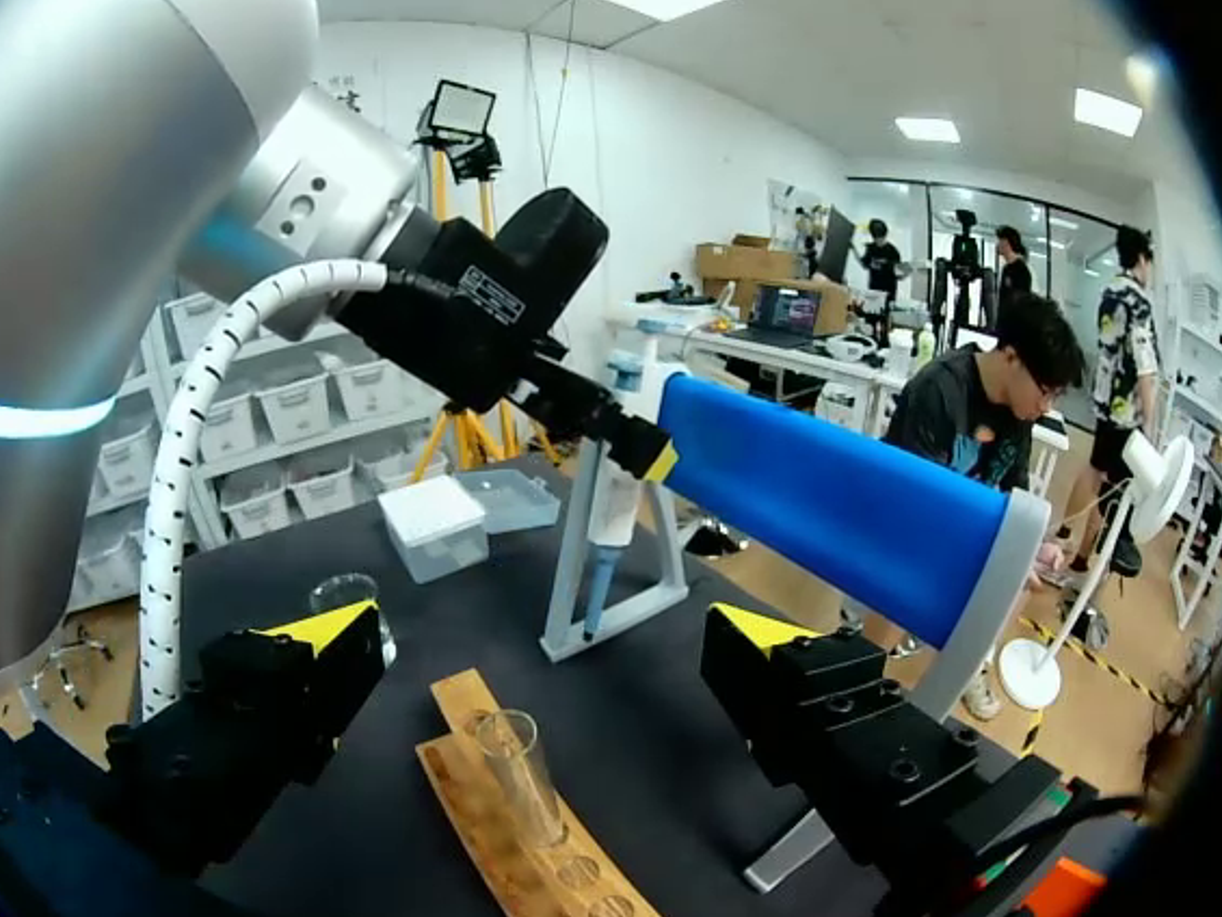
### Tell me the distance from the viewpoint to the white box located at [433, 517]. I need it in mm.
about 526 mm

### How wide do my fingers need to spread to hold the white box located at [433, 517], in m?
about 0.116 m

